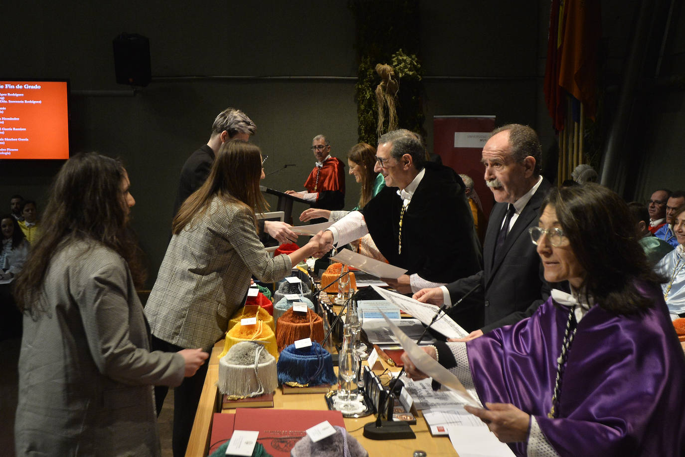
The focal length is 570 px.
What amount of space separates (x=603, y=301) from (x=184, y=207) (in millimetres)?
1736

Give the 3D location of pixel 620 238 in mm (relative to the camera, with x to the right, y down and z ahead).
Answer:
(627, 22, 1285)

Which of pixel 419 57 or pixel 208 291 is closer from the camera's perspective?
pixel 208 291

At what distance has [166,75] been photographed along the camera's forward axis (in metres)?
7.64

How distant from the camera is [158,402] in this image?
8.23 ft

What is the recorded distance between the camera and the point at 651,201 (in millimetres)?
5141

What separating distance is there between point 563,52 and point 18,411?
243 inches

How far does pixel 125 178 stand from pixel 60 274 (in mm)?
332

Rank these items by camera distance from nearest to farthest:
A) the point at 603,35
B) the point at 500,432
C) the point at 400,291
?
1. the point at 500,432
2. the point at 400,291
3. the point at 603,35

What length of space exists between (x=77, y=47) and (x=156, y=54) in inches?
40.4

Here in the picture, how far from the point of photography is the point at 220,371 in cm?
184

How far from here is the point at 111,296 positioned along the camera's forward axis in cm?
141

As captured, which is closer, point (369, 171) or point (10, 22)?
point (369, 171)

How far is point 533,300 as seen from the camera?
2.06m

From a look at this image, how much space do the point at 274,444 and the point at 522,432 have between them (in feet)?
2.11

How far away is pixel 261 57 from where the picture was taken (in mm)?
7762

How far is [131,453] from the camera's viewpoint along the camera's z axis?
1.48 meters

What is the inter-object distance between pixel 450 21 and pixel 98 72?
190 inches

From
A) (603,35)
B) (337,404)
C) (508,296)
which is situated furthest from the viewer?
(603,35)

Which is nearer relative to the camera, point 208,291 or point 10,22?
point 208,291

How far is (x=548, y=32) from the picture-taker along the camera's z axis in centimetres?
754

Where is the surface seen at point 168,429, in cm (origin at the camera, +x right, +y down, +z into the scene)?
(-114, 132, 375)

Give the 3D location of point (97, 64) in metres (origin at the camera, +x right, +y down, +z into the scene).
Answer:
(-3.25, -2.19, 7.58)
